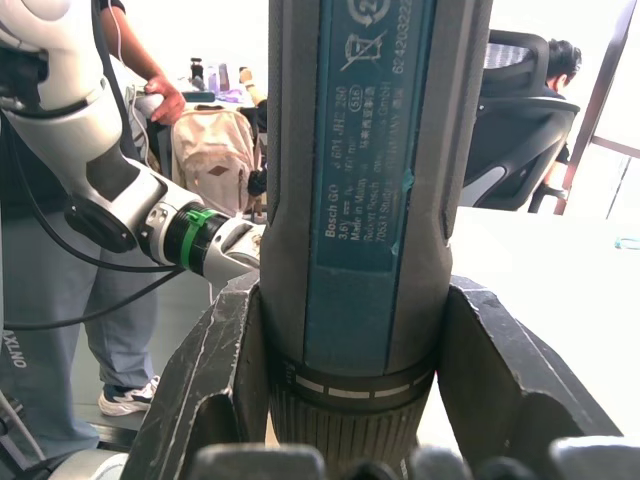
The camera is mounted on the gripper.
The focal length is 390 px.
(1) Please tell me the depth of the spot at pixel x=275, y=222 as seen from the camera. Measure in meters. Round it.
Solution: Its depth is about 0.07 m.
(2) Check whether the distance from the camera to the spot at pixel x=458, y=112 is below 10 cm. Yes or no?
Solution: yes
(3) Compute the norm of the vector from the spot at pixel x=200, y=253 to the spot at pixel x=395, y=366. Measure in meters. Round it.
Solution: 0.25 m or so.
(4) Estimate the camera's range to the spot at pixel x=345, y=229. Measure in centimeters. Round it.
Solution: Its depth is about 6 cm.
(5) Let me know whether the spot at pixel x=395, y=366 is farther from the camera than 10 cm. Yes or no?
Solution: no
